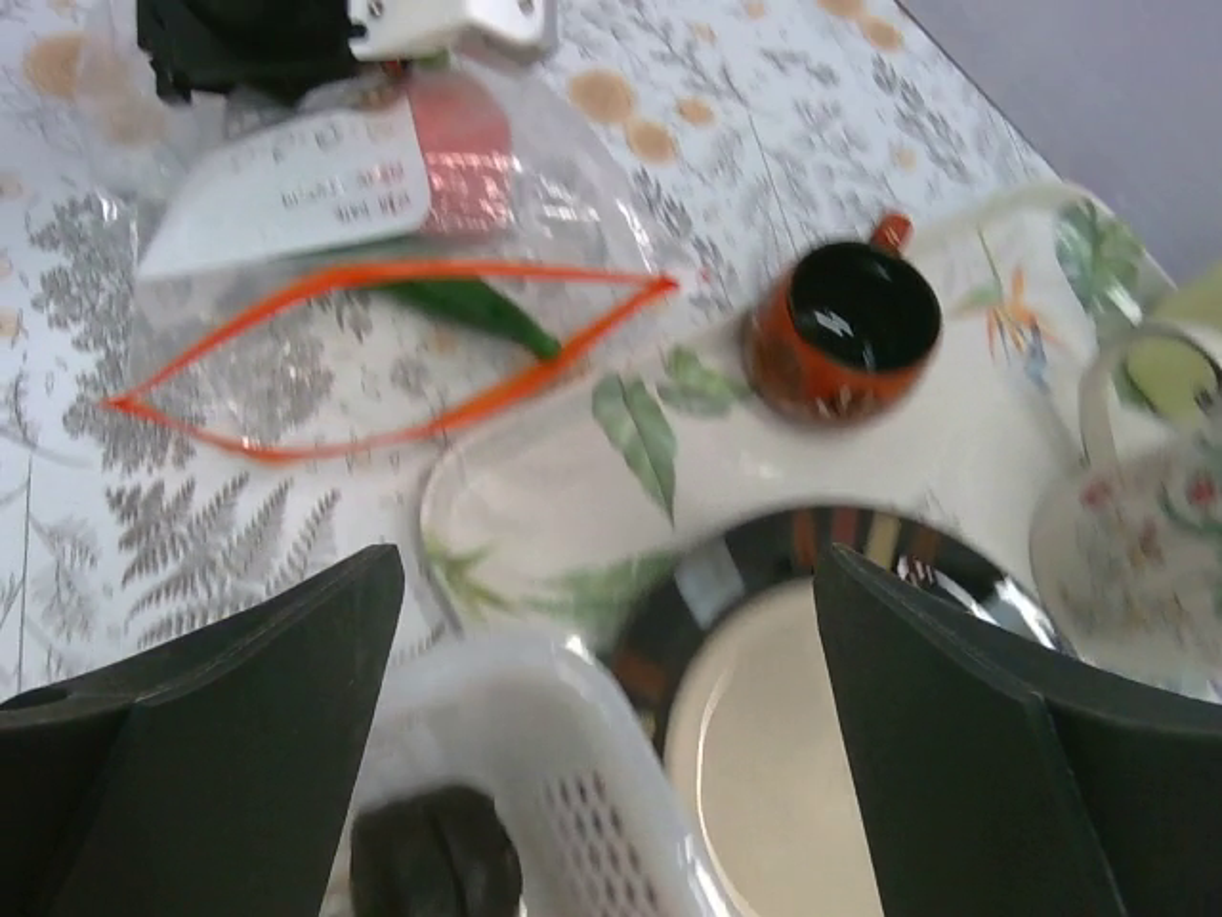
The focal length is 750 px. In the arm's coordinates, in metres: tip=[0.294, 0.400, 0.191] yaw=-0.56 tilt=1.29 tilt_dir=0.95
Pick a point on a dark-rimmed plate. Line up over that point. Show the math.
Dark-rimmed plate: at (764, 726)
Spot straight below the gripper: (560, 631)
Offset right in the picture ≈ 0.093 m
Offset up in the picture ≈ -0.018 m
Picture right, in the arm's axes = (cos(yaw), sin(yaw)) = (cos(-0.56), sin(-0.56)) = (0.847, -0.531)
Picture up, in the arm's axes = (-sin(yaw), cos(yaw)) = (0.531, 0.847)
Move = offset right * picture right + offset up * picture up = 0.093 * (0.847, -0.531) + (-0.018) * (0.531, 0.847) = (0.069, -0.065) m
Target = tip + move = (0.294, 0.400) + (0.069, -0.065) = (0.363, 0.335) m
Length of the move = sqrt(0.069^2 + (-0.065)^2) = 0.095 m
Already lined up (within 0.02 m)? 0.095 >= 0.02, so no
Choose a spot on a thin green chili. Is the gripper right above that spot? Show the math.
Thin green chili: at (470, 306)
Spot straight below the gripper: (560, 631)
Offset right in the picture ≈ -0.037 m
Offset up in the picture ≈ 0.160 m
Picture right, in the arm's axes = (cos(yaw), sin(yaw)) = (cos(-0.56), sin(-0.56)) = (0.847, -0.531)
Picture up, in the arm's axes = (-sin(yaw), cos(yaw)) = (0.531, 0.847)
Move = offset right * picture right + offset up * picture up = -0.037 * (0.847, -0.531) + 0.160 * (0.531, 0.847) = (0.054, 0.155) m
Target = tip + move = (0.294, 0.400) + (0.054, 0.155) = (0.348, 0.555) m
Length of the move = sqrt(0.054^2 + 0.155^2) = 0.164 m
Lined up (within 0.02 m)? 0.164 >= 0.02, so no
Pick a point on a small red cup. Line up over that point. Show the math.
Small red cup: at (841, 335)
Spot straight below the gripper: (560, 631)
Offset right in the picture ≈ 0.142 m
Offset up in the picture ≈ 0.162 m
Picture right, in the arm's axes = (cos(yaw), sin(yaw)) = (cos(-0.56), sin(-0.56)) = (0.847, -0.531)
Picture up, in the arm's axes = (-sin(yaw), cos(yaw)) = (0.531, 0.847)
Move = offset right * picture right + offset up * picture up = 0.142 * (0.847, -0.531) + 0.162 * (0.531, 0.847) = (0.206, 0.062) m
Target = tip + move = (0.294, 0.400) + (0.206, 0.062) = (0.500, 0.462) m
Length of the move = sqrt(0.206^2 + 0.062^2) = 0.215 m
Already lined up (within 0.02 m)? 0.215 >= 0.02, so no
